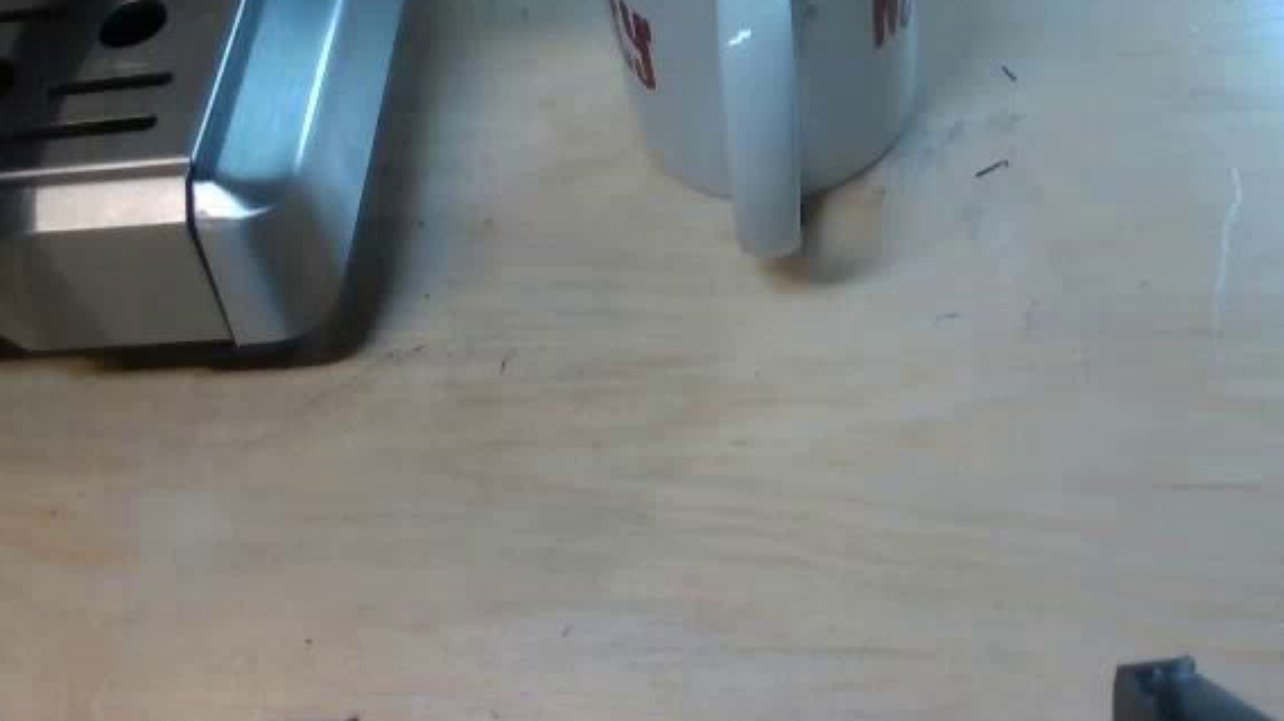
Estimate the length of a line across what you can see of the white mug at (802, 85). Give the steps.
Physical size ≈ 7.7 cm
Edges: (629, 85), (916, 85)
Size in the image = 916 − 629 = 287 px
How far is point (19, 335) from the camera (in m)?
0.36
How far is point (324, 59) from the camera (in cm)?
35.5
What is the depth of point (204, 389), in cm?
36.5
